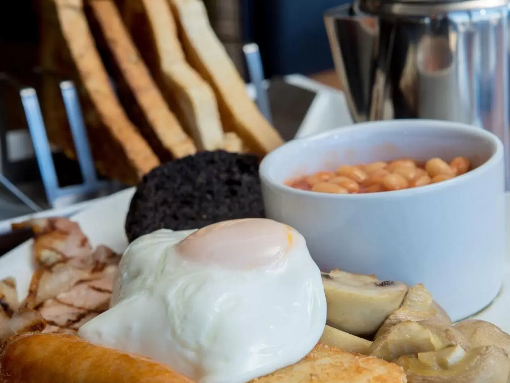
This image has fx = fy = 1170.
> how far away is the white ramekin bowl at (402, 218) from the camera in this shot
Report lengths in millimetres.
around 469 mm
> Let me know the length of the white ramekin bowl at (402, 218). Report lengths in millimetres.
around 105 mm
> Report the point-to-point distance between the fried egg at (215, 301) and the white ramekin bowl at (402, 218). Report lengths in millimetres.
around 93 mm
